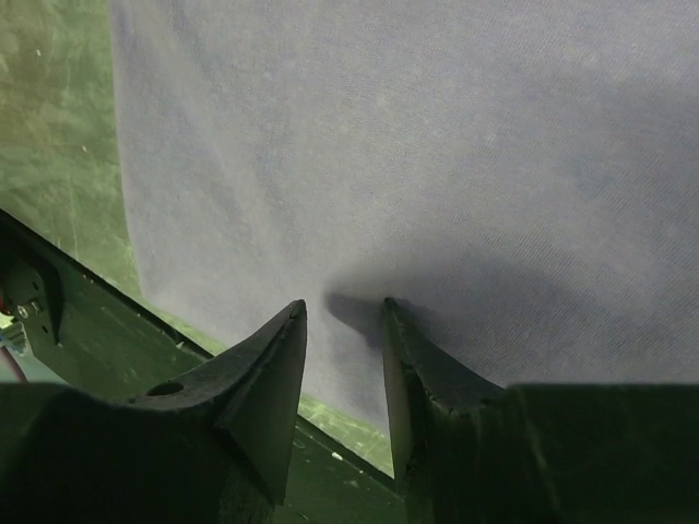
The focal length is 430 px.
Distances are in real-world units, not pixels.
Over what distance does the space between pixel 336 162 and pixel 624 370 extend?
107 mm

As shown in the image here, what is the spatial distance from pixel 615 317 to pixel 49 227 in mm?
297

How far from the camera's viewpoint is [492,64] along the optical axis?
0.108m

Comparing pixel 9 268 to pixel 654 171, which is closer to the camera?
pixel 654 171

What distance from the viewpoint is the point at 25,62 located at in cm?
20.3

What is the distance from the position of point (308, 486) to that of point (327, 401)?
66mm

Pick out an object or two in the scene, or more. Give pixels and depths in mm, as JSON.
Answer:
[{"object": "cloth", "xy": [438, 143], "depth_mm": 123}]

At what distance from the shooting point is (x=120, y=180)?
0.204 metres

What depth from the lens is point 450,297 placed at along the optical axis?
14.2cm

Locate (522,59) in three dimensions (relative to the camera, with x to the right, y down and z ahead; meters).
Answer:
(0.040, -0.049, 0.104)

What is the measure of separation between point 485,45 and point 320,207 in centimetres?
7.3

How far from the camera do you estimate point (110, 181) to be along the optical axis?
209mm

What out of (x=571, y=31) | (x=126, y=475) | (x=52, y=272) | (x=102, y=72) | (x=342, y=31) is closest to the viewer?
(x=126, y=475)

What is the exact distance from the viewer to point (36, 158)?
0.765ft

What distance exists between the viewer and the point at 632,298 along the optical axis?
11.4cm

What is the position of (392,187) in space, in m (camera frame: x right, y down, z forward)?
(0.011, -0.023, 0.136)

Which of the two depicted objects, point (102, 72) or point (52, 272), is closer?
point (102, 72)

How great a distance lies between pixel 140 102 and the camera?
0.176 meters
